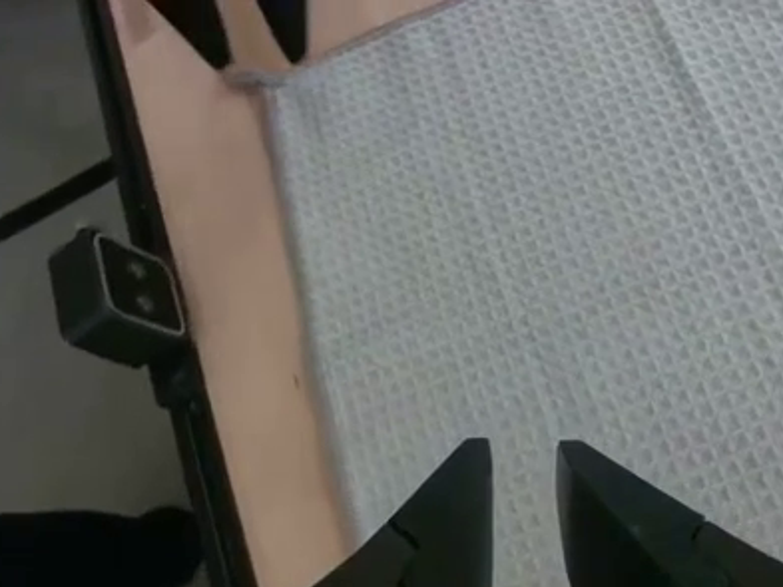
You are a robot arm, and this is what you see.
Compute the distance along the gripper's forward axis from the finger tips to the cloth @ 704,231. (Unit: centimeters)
Looks like 16.4cm.
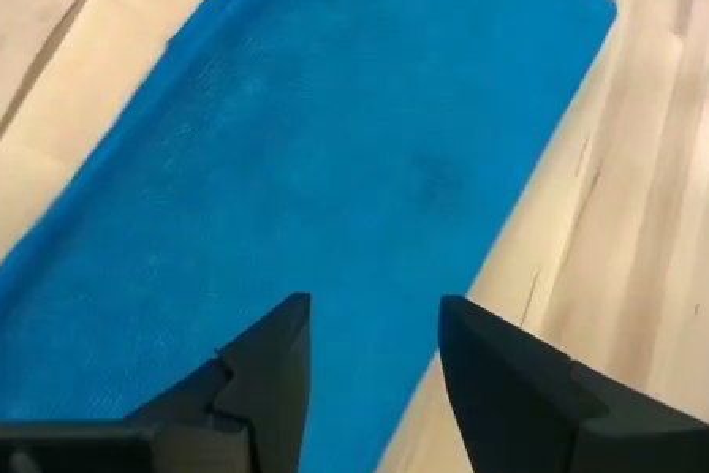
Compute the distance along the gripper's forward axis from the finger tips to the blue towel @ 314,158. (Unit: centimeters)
Looks like 9.2cm.
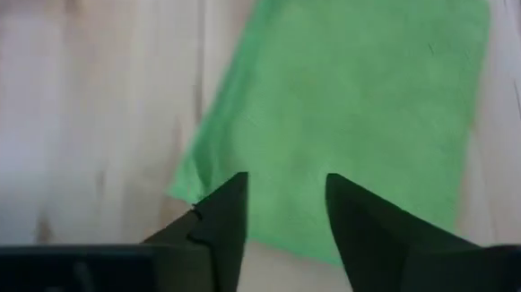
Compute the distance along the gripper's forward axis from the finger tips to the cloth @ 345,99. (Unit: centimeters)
Looks like 8.3cm.
